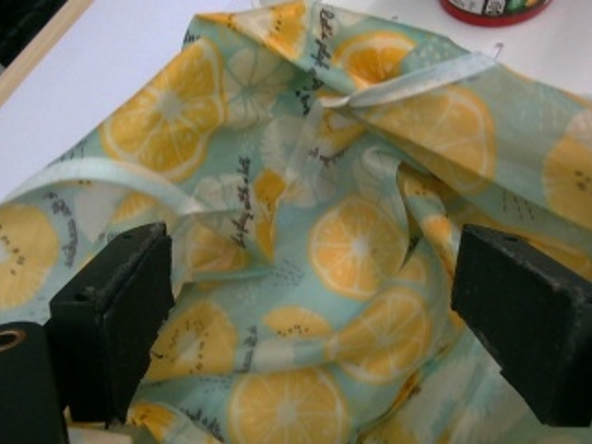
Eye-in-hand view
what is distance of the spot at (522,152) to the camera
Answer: About 13.0 cm.
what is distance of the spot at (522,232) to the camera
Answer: About 15.7 cm.
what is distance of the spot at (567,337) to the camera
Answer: About 6.7 cm.
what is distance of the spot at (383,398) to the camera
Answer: About 16.6 cm.
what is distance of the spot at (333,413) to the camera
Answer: About 17.2 cm.
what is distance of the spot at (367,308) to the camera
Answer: About 17.3 cm.
